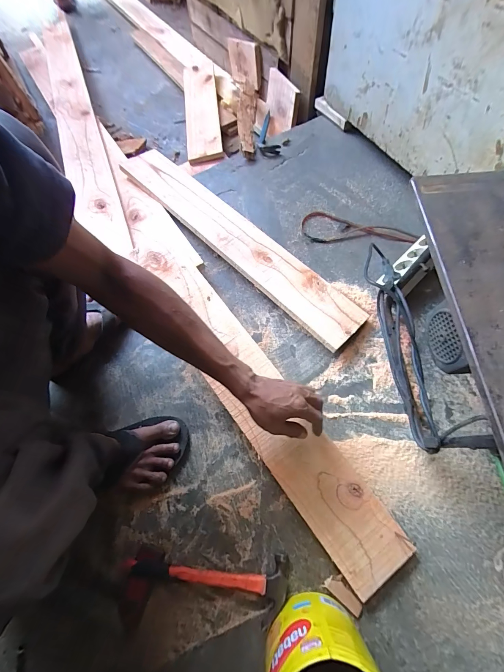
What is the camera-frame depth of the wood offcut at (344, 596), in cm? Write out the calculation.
Opposite edges: (327, 578), (362, 611)
True size across the line of sight: about 7.7 cm
Size in pixels = sqrt((362 - 327)^2 + (611 - 578)^2) = 48 px
Focal length: about 290 px
Depth = focal length * true size / size in pixels = 290 * 7.7 / 48 = 46.5 cm
